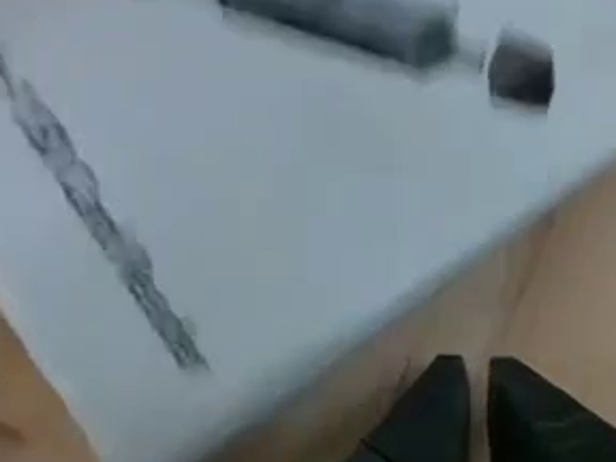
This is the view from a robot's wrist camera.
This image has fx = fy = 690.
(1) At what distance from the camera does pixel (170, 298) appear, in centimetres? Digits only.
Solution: 9.2
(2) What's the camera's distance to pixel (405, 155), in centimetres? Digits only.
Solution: 10.6
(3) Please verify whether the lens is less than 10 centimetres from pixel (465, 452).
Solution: yes
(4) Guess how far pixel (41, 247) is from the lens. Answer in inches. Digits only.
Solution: 3.6
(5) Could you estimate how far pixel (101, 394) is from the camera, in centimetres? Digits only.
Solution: 8.7
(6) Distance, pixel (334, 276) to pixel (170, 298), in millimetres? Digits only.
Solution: 22
